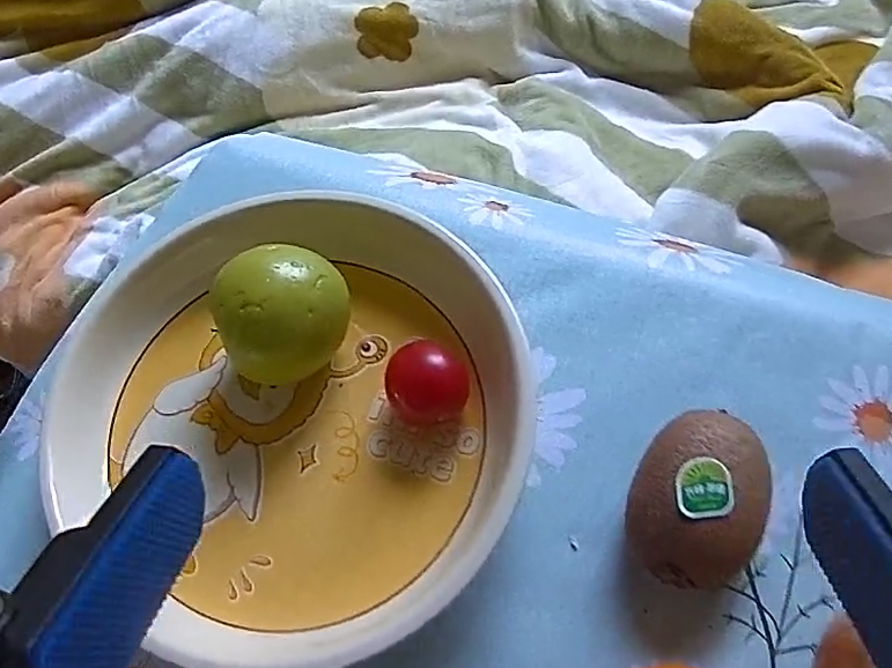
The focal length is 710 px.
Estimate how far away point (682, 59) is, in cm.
63.7
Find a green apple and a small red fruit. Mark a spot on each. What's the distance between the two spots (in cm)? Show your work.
Green apple: at (275, 302), depth ≈ 24.8 cm
Small red fruit: at (429, 385), depth ≈ 25.2 cm
Gap across the image ≈ 6.3 cm
Depth gap = 25.2 - 24.8 = 0.4 cm
Distance = sqrt(gap across the image^2 + depth gap^2) = sqrt(6.3^2 + 0.4^2) = 6.3 cm
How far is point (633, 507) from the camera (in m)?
0.228
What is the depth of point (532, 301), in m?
0.305
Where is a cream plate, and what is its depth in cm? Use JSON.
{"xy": [346, 526], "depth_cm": 24.4}
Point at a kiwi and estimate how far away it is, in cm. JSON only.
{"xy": [700, 495], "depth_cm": 21.4}
